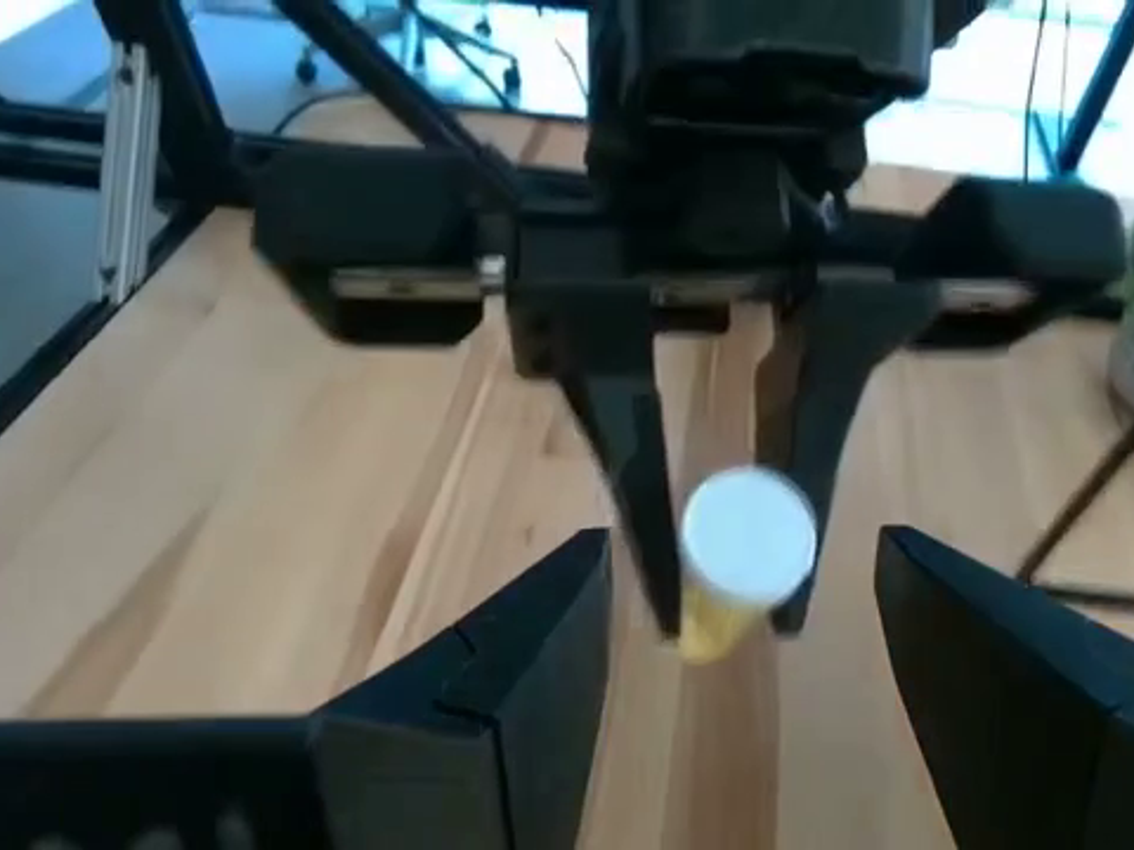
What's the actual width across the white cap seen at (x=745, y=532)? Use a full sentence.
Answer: The real width of the white cap seen at (x=745, y=532) is roughly 2.6 cm.
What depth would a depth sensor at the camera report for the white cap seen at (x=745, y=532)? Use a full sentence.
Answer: The depth of the white cap seen at (x=745, y=532) is 14.9 cm.
